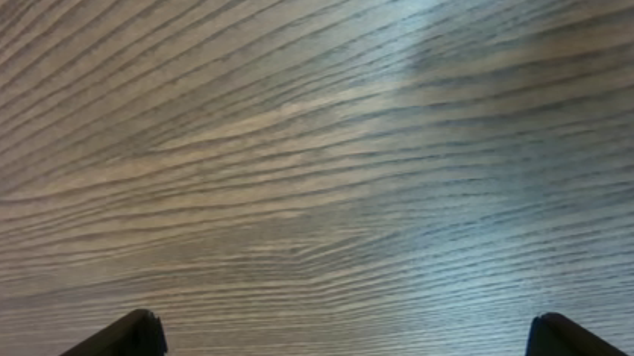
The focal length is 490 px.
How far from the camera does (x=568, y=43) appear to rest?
175 mm

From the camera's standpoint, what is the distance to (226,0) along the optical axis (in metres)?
0.216

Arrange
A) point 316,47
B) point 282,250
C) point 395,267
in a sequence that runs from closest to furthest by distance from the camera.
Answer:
1. point 316,47
2. point 395,267
3. point 282,250

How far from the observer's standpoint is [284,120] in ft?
0.759

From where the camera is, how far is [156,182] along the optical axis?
0.904ft

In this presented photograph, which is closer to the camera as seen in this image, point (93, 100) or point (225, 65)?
point (225, 65)

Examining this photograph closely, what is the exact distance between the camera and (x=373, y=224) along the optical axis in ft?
0.780

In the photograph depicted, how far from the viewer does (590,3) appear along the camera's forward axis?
0.168 metres

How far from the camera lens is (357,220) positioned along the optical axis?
0.787ft

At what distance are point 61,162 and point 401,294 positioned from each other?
209 mm

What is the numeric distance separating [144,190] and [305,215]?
3.81 inches

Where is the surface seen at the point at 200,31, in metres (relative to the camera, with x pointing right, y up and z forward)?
(-0.053, 0.068, 0.227)

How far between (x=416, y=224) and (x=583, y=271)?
0.246ft

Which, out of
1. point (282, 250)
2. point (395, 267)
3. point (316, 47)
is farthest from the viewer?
point (282, 250)

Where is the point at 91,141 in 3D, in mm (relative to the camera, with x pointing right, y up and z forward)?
(-125, 21, 280)

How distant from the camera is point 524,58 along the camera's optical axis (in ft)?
0.600

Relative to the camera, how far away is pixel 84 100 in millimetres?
270

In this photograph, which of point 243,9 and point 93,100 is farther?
point 93,100

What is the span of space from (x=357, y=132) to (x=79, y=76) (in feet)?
0.502

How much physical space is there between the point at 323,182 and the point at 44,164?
0.582 ft

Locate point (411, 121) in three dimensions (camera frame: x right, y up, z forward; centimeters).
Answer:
(4.1, 2.4, 21.0)

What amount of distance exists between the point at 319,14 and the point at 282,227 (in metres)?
0.110

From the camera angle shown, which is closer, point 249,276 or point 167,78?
point 167,78
